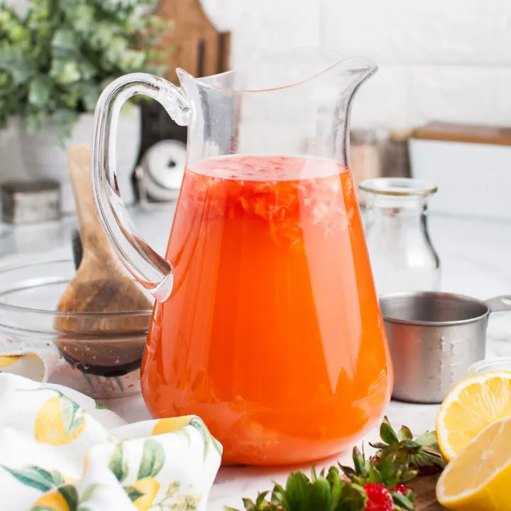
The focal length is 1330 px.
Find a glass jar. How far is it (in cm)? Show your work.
Pixel: (399, 234)
Endpoints: (389, 177), (409, 289)
Span in pixels = sqrt((409 - 389)^2 + (289 - 177)^2) = 114 px
Actual span ≈ 9.5 cm
Distance from the camera = focal length * actual span / span in pixels = 1330 * 9.5 / 114 = 110.8 cm
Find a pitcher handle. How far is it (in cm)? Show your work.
Pixel: (108, 177)
Endpoints: (127, 75), (157, 299)
Span in pixels = sqrt((157 - 127)^2 + (299 - 75)^2) = 226 px
Actual span ≈ 14.0 cm
Distance from the camera = focal length * actual span / span in pixels = 1330 * 14.0 / 226 = 82.4 cm
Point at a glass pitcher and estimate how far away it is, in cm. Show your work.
Pixel: (257, 259)
Endpoints: (234, 72), (282, 463)
Span in pixels = sqrt((282 - 234)^2 + (463 - 72)^2) = 394 px
Actual span ≈ 24.1 cm
Distance from the camera = focal length * actual span / span in pixels = 1330 * 24.1 / 394 = 81.4 cm
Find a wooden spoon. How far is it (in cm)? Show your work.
Pixel: (99, 290)
Endpoints: (79, 145), (107, 367)
Span in pixels = sqrt((107 - 79)^2 + (367 - 145)^2) = 224 px
Actual span ≈ 15.9 cm
Distance from the camera = focal length * actual span / span in pixels = 1330 * 15.9 / 224 = 94.4 cm
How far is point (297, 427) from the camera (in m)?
0.80
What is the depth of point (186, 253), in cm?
82.2
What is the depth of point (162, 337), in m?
0.83
